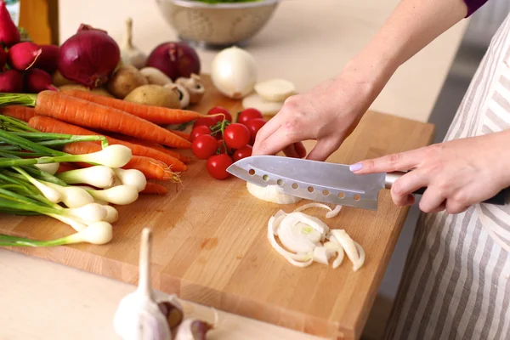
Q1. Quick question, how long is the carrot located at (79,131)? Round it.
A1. About 8 in

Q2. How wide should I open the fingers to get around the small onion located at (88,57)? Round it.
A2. About 3 in

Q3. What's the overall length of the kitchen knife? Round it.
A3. About 12 in

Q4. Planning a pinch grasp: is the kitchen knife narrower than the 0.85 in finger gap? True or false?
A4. False

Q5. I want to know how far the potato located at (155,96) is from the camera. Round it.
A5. About 47 in

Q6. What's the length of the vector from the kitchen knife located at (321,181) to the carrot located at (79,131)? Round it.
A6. About 12 in

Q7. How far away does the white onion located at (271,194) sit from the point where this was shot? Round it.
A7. About 42 in

